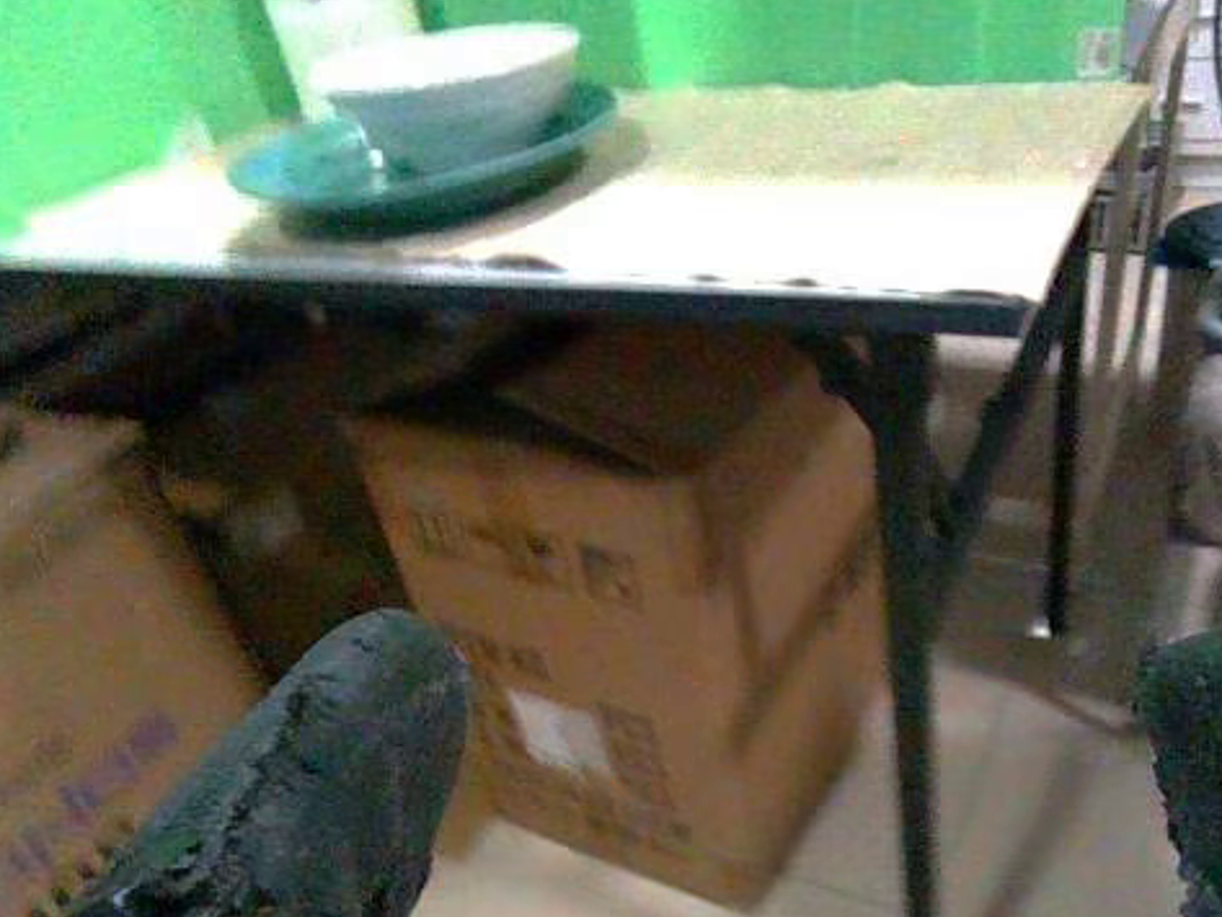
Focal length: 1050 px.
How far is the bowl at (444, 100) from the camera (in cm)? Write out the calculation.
Real span ≈ 12.1 cm
Edge pixels: (346, 113), (569, 84)
Span in the image = sqrt((569 - 346)^2 + (113 - 84)^2) = 225 px
Distance from the camera = focal length * real span / span in the image = 1050 * 12.1 / 225 = 56.5 cm
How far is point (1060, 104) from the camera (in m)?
0.587
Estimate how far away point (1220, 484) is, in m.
0.840
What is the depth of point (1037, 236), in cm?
44.0
